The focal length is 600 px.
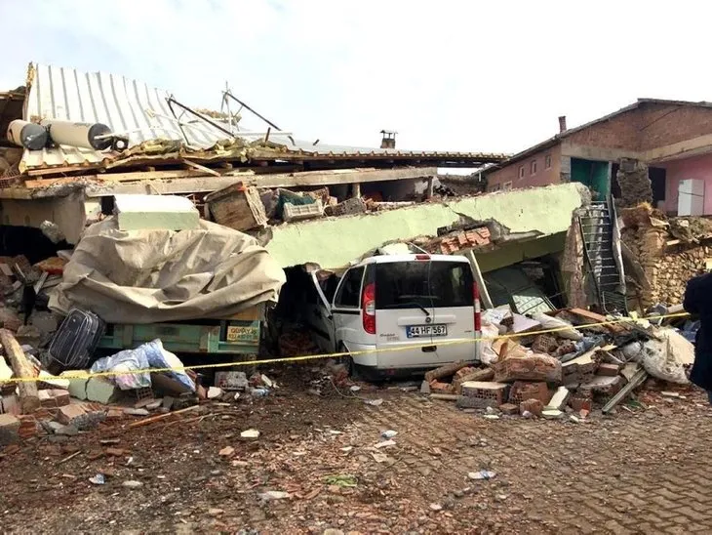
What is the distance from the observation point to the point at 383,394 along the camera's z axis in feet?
23.9

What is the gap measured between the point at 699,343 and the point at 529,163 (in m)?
19.2

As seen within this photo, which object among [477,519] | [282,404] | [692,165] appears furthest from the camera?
[692,165]

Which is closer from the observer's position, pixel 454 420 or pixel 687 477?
pixel 687 477

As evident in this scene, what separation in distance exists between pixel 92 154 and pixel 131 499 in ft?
28.0

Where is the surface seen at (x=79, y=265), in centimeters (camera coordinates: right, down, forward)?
(-347, -3, 750)

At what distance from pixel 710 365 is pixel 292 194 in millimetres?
7356

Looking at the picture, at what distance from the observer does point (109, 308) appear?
24.1ft

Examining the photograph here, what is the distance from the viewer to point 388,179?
1344cm

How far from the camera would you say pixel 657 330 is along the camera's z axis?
8117mm

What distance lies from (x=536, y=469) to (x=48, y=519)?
11.5 ft

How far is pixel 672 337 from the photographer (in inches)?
306

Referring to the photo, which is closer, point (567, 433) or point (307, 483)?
point (307, 483)

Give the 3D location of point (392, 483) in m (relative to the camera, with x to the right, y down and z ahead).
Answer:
(0.27, 1.59, 4.39)

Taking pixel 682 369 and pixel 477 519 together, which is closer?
pixel 477 519

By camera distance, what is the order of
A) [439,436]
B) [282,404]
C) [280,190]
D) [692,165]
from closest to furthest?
[439,436]
[282,404]
[280,190]
[692,165]

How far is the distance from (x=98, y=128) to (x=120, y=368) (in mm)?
6298

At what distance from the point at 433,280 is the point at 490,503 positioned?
3.87 meters

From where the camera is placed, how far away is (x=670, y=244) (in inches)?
550

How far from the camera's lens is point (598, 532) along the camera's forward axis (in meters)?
3.61

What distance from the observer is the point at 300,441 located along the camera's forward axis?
549 centimetres

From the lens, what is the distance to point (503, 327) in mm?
9562

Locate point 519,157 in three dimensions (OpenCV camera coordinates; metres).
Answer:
(5.99, -4.02, 21.92)
